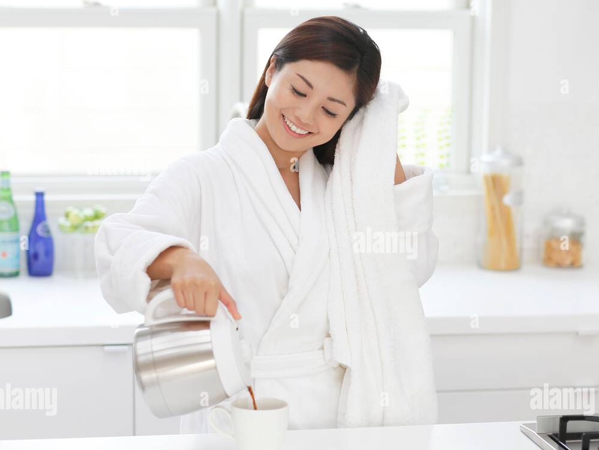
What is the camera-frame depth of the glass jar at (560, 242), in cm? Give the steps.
Edge pixels: (562, 210), (562, 268)
Physical size across the line of sight ≈ 18.2 cm
Apparent size = 268 − 210 = 58 px
Focal length ≈ 910 px
Depth = focal length × physical size ÷ apparent size = 910 × 18.2 ÷ 58 = 285.6 cm
